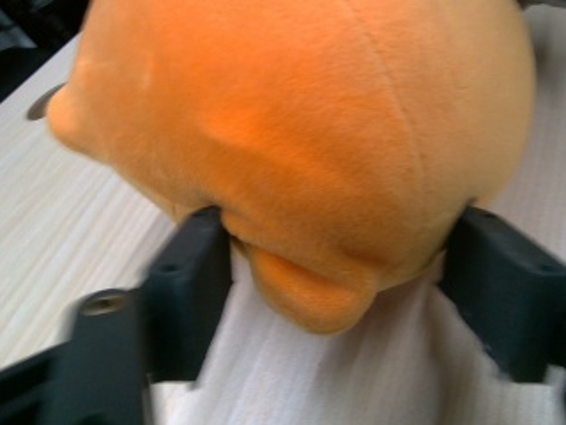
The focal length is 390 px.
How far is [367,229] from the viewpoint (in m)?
0.075

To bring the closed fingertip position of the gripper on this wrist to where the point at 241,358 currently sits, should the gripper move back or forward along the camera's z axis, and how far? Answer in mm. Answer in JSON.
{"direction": "forward", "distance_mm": 23}

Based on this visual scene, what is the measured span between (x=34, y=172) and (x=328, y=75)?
27.4 cm

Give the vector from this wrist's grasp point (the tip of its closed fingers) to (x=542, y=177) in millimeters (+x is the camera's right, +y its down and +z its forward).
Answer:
(76, -20, 19)

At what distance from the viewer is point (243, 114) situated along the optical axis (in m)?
0.074

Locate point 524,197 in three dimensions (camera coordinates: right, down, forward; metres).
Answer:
(0.086, -0.005, 0.130)

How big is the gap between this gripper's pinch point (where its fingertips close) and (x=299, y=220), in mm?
39

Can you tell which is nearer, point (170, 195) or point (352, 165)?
point (352, 165)

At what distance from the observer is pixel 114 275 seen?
185 mm

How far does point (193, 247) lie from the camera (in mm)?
77

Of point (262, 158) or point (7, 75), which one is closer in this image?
point (262, 158)

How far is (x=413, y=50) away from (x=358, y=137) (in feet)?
0.062

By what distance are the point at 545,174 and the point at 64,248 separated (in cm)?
22.7

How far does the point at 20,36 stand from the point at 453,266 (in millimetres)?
1826

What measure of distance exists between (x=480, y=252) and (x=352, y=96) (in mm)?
40

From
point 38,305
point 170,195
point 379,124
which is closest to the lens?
point 379,124

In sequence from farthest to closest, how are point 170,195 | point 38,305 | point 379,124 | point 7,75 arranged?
1. point 7,75
2. point 38,305
3. point 170,195
4. point 379,124

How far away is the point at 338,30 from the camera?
0.065 m

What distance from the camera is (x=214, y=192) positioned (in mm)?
85

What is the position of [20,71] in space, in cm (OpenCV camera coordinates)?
(-75.6, -40.7, 115.3)

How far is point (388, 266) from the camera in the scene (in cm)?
8.1

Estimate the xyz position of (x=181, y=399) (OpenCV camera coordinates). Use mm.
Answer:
(-35, 65, 136)

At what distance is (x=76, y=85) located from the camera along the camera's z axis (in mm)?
97

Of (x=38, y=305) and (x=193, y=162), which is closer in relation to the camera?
(x=193, y=162)

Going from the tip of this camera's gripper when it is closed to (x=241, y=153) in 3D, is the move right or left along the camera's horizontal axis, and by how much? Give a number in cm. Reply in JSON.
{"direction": "left", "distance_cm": 2.5}

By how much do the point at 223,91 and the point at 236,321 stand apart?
96 mm

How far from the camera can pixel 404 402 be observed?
10.9 cm
